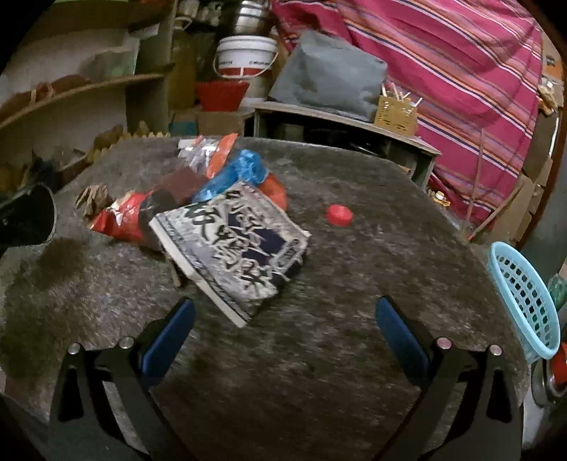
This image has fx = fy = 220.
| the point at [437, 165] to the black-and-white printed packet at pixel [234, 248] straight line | 135.5 centimetres |
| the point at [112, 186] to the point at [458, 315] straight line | 48.4 centimetres |
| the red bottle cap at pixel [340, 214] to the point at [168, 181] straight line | 20.8 centimetres |
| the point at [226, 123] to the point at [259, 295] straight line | 71.9 centimetres |
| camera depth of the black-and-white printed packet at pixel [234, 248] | 14.4 centimetres |
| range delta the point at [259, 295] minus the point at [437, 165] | -88.6 centimetres |
